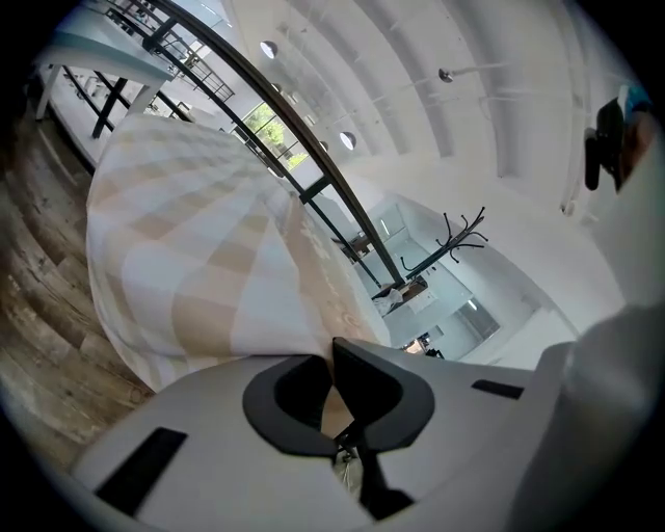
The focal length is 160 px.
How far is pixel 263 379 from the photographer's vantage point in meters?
0.059

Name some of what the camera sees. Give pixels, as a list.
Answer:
- tablecloth (197, 271)
